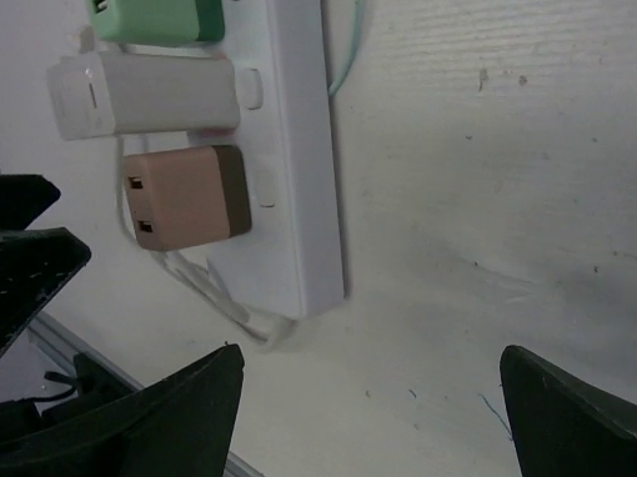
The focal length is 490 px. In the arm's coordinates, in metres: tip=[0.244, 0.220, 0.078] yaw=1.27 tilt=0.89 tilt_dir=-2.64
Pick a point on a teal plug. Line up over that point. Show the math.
Teal plug: pixel (170, 19)
Spot straight below the gripper: (484, 304)
Gap right in the picture ≈ -0.108 m
Gap up in the picture ≈ 0.108 m
Picture right, in the arm's axes = (cos(yaw), sin(yaw)) = (cos(1.27), sin(1.27)) = (0.296, 0.955)
Picture up, in the arm's axes = (-sin(yaw), cos(yaw)) = (-0.955, 0.296)
Move = gap right × picture right + gap up × picture up = -0.108 × (0.296, 0.955) + 0.108 × (-0.955, 0.296) = (-0.135, -0.071) m
Target = tip + move = (0.244, 0.220) + (-0.135, -0.071) = (0.109, 0.149) m
Distance to move = √((-0.135)² + (-0.071)²) = 0.153 m
Lined up before the move (within 0.02 m)? 0.153 ≥ 0.02, so no
